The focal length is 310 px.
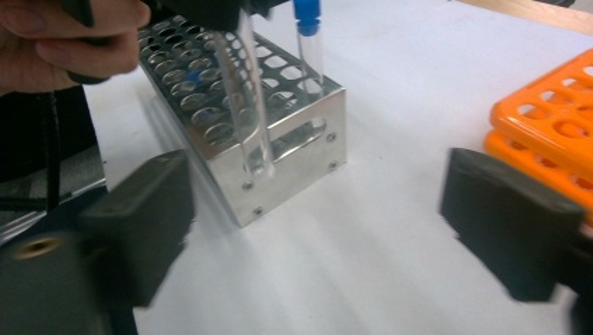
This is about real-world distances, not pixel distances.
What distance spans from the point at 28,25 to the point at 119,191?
123 millimetres

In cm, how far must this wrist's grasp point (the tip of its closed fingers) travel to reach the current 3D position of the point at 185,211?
4.8

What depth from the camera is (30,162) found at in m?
1.167

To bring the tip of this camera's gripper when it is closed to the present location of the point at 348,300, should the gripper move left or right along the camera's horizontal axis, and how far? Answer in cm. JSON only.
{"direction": "right", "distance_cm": 2.3}

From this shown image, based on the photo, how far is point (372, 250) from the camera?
7.87 inches

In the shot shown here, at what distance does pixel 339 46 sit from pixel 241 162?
263 mm

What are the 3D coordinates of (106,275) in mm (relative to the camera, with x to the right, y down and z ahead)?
(-39, 23, 63)

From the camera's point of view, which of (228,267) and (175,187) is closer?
(175,187)

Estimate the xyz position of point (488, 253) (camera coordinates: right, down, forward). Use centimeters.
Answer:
(5.0, 2.3, 7.9)

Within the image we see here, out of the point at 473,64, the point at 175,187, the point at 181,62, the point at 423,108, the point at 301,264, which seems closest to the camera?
the point at 175,187

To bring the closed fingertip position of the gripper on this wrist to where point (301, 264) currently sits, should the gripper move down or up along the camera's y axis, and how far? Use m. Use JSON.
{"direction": "down", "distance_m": 0.058}

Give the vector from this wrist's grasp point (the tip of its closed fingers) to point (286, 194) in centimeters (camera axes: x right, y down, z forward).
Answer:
(-1.7, 1.4, 11.9)

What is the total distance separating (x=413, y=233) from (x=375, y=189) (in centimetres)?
4.4

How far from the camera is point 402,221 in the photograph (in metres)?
0.211

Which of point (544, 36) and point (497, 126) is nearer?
point (497, 126)

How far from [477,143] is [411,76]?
0.111 meters

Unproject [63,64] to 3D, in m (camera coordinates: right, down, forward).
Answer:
(-0.120, -0.053, 0.156)

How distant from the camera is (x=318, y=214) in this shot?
0.225 metres

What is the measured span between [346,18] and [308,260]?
0.366 m

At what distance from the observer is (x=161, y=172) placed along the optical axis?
79 millimetres

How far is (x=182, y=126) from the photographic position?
0.658 feet

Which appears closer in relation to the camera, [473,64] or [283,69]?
[283,69]

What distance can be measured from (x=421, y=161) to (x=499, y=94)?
118 mm

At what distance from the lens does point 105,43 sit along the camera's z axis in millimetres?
163

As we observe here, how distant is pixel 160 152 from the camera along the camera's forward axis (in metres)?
0.299

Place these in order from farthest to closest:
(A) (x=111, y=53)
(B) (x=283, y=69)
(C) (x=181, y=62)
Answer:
(C) (x=181, y=62)
(B) (x=283, y=69)
(A) (x=111, y=53)

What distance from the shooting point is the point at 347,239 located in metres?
0.208
